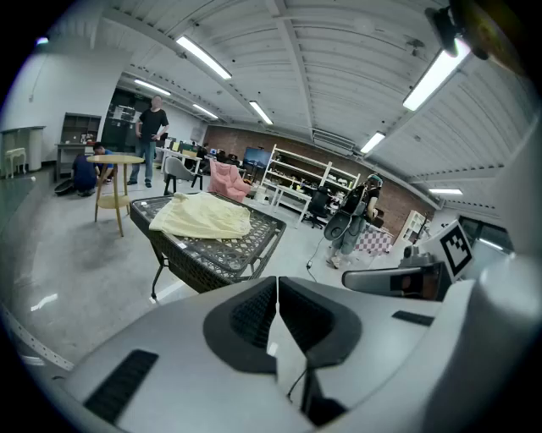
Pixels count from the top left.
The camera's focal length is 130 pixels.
The camera's distance to pixel (263, 238) comes out to 0.6 m.
Looking at pixel (233, 123) and pixel (302, 125), what sits nearer the lens is pixel (302, 125).
From pixel (314, 188) to pixel (233, 123) it is 4.6 m.
Comparing pixel (229, 139) and pixel (334, 209), the smaller distance from the camera belongs to pixel (334, 209).
